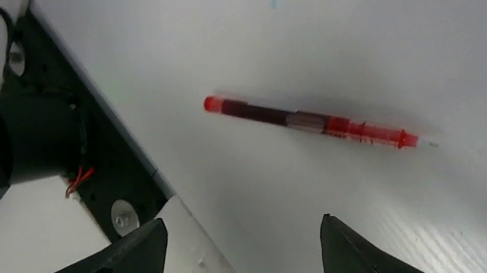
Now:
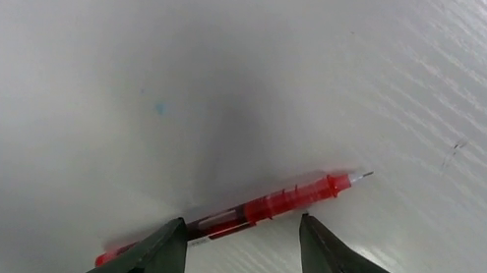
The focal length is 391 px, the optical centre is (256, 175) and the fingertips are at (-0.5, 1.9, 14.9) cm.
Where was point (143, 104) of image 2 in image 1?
[262, 0]
